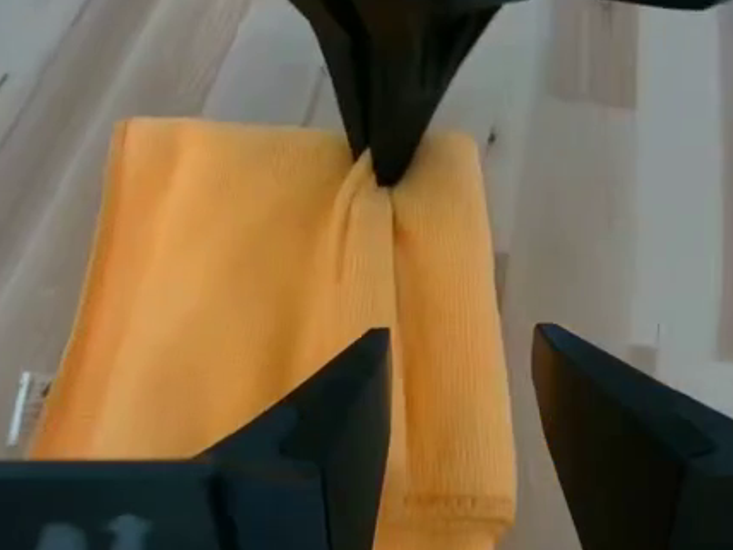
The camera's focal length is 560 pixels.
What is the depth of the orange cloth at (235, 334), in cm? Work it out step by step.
Real size ≈ 13.9 cm
Endpoints: (75, 324), (502, 351)
Size in pixels = √((502 - 75)² + (351 - 324)²) = 428 px
Depth = focal length · real size / size in pixels = 560 · 13.9 / 428 = 18.2 cm
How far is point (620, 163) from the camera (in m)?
0.216
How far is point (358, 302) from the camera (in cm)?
17.6
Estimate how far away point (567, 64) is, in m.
0.238
